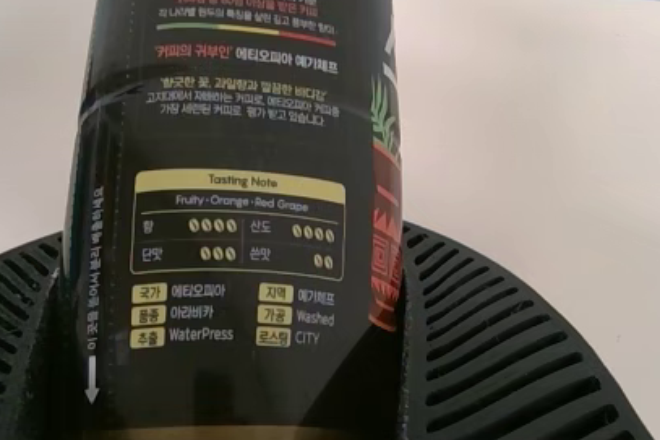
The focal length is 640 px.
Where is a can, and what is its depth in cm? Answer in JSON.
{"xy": [229, 297], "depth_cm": 8.8}
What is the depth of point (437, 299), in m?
0.10
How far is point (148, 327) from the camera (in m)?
0.09
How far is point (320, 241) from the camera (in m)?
0.09
